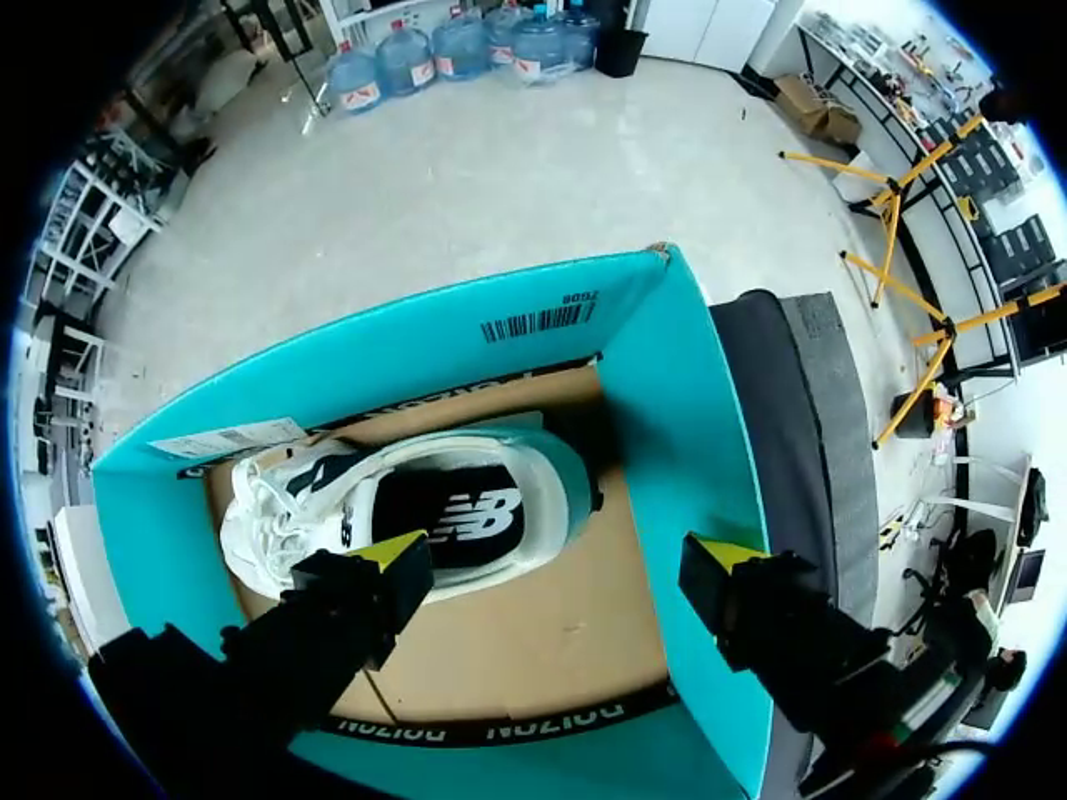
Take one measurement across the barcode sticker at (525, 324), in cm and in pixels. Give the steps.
Real span ≈ 4.2 cm
Edges: (484, 336), (594, 306)
Span in pixels = √((594 − 484)² + (336 − 306)²) = 114 px
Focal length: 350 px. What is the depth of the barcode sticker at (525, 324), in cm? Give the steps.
Distance from the camera = focal length × real span / span in pixels = 350 × 4.2 / 114 = 12.9 cm
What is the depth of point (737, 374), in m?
0.263
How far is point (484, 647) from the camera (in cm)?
21.8
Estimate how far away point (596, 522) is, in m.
0.231
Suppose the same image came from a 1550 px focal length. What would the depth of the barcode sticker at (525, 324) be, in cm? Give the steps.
Distance from the camera = focal length × real span / span in pixels = 1550 × 4.2 / 114 = 57.1 cm
